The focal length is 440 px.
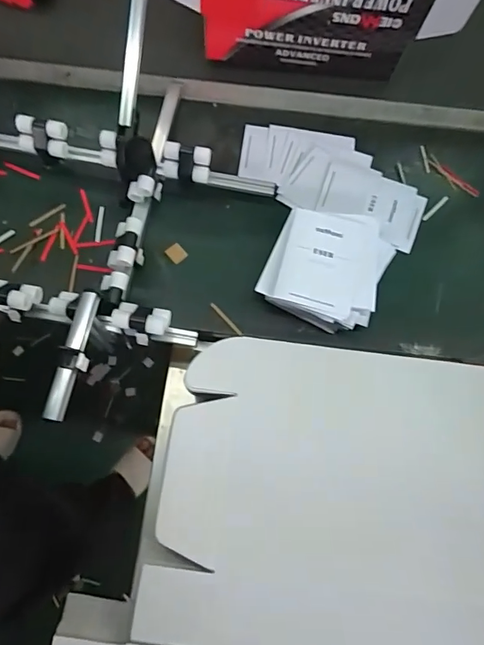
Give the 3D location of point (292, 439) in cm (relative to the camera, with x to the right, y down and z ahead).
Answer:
(6.7, 15.3, 56.9)

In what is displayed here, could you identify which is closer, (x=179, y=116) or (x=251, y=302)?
(x=251, y=302)

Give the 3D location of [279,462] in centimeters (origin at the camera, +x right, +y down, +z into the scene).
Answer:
(4.9, 18.1, 56.5)

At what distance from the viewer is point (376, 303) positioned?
568 millimetres

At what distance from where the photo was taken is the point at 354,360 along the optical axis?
0.55 metres

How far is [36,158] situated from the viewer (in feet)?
2.17

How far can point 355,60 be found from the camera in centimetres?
66.2

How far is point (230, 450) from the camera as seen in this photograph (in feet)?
1.86

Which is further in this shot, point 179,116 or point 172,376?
point 179,116

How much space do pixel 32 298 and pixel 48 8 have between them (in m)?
0.56

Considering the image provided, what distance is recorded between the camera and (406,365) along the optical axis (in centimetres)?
53.7

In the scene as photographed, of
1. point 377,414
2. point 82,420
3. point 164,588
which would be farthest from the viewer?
point 82,420

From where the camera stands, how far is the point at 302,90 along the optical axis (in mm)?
697

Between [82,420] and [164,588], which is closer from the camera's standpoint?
[164,588]

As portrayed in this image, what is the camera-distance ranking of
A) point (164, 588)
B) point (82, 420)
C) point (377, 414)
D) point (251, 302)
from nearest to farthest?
1. point (164, 588)
2. point (377, 414)
3. point (251, 302)
4. point (82, 420)

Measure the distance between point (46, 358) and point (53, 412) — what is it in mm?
950

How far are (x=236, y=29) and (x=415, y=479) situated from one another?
674 millimetres

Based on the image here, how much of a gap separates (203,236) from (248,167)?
0.13 meters

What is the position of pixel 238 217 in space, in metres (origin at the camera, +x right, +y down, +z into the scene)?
(-0.005, -0.155, 0.645)

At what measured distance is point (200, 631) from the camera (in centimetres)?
47.4

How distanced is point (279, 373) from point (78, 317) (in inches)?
10.03

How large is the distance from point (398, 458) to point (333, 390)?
0.379 feet

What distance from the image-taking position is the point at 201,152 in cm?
58.2
